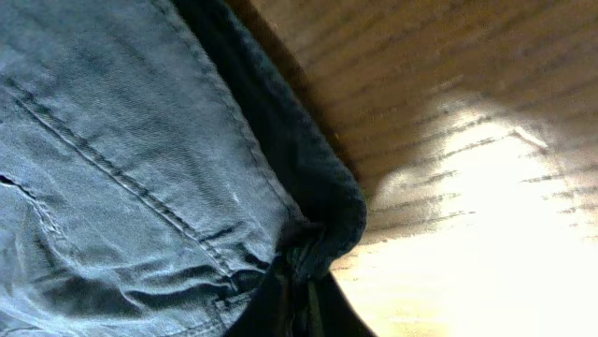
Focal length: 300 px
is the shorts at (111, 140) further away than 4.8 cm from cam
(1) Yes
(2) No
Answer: 1
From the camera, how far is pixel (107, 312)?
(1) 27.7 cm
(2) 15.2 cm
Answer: 2
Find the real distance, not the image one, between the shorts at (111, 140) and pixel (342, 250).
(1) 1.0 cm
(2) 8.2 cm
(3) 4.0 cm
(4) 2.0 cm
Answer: 2
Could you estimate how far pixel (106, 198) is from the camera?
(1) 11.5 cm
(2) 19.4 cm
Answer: 1
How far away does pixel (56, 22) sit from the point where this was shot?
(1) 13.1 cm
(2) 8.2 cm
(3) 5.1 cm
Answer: 2
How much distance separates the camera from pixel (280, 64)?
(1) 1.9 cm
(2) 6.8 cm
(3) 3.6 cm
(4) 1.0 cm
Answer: 2
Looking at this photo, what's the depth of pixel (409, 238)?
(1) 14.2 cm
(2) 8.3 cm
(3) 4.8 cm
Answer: 2
